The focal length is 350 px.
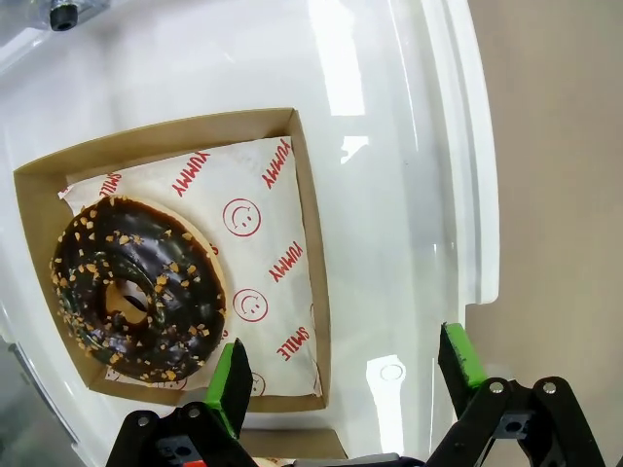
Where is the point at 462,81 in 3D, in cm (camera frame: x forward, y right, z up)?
(11.8, 5.9, 6.1)

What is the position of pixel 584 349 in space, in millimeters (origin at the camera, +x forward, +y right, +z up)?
(181, 187, -76)

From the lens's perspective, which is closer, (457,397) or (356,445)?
(457,397)

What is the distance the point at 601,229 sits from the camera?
0.156 m

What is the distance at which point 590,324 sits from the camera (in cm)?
17.5

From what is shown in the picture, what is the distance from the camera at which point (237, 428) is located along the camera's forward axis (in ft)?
0.341

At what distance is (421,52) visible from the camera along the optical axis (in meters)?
0.129

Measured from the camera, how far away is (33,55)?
12.6cm

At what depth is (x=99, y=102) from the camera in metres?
0.142

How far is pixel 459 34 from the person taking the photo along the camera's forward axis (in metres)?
0.111

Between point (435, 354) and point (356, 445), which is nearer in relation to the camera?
point (435, 354)

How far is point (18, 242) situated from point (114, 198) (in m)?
0.104

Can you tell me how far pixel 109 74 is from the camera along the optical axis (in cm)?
13.7

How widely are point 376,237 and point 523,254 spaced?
8.3 cm

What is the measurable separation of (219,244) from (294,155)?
54 millimetres

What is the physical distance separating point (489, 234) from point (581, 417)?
84mm

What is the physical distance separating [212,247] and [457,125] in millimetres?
119

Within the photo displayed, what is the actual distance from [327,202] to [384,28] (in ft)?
0.264

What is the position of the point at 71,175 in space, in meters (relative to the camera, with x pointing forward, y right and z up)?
(0.150, -0.122, 0.032)

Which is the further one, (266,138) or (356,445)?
(356,445)

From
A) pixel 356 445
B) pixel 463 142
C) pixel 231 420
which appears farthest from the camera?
pixel 356 445

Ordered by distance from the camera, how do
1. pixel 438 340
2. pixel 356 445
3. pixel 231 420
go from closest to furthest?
1. pixel 231 420
2. pixel 438 340
3. pixel 356 445

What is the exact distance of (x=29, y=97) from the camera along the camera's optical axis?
13.8 centimetres
